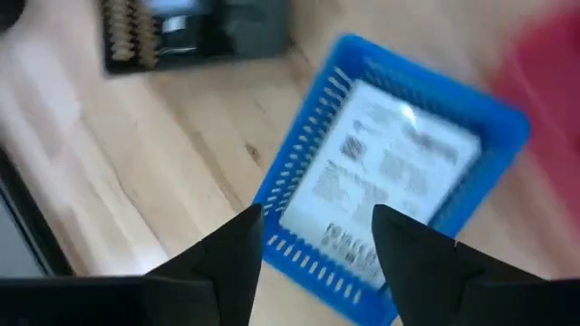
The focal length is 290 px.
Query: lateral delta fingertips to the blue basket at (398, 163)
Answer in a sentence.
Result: The horizontal offset in the image from the tool tip to the blue basket at (398, 163) is 2.2 inches right.
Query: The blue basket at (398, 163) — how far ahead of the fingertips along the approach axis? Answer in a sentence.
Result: The remaining forward travel before the fingers are even with the blue basket at (398, 163) is 3.1 inches.
